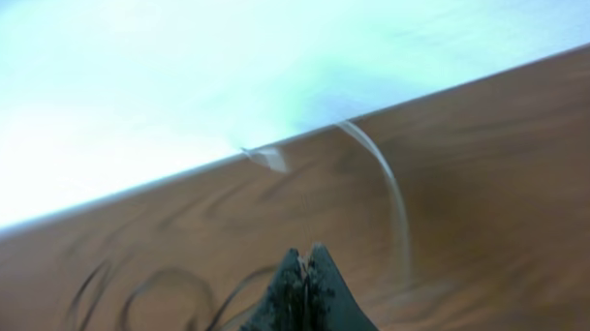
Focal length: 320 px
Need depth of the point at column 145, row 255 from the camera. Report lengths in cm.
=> 54 centimeters
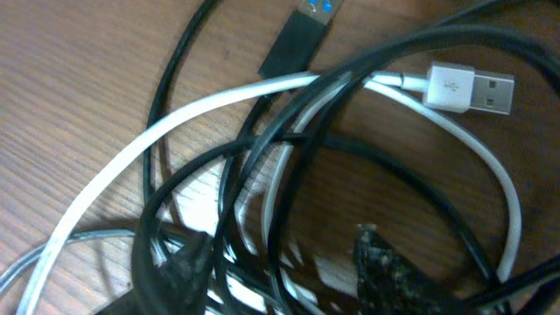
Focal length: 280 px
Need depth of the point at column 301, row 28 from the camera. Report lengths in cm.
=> 11 centimeters
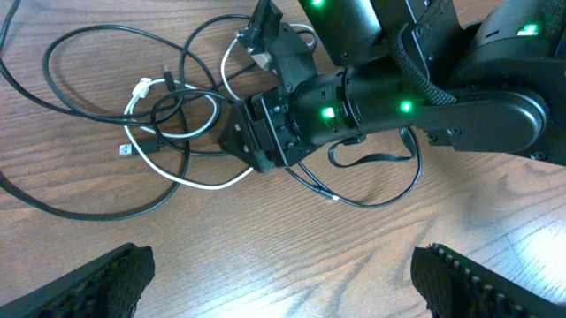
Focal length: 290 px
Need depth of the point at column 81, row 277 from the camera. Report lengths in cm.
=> 7 centimeters
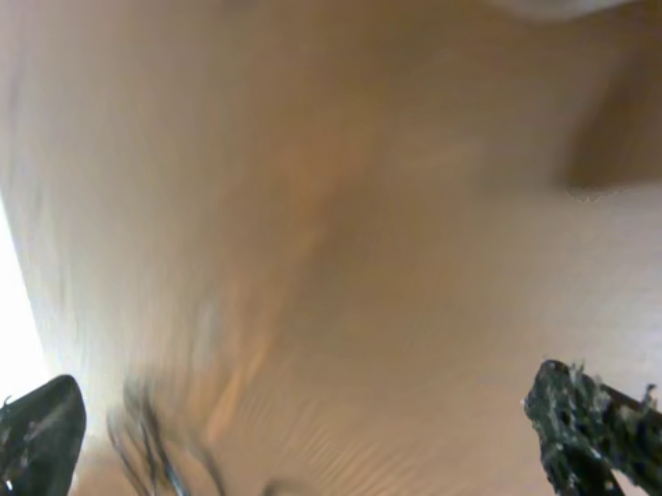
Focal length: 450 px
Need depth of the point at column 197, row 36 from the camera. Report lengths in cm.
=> 17 centimeters
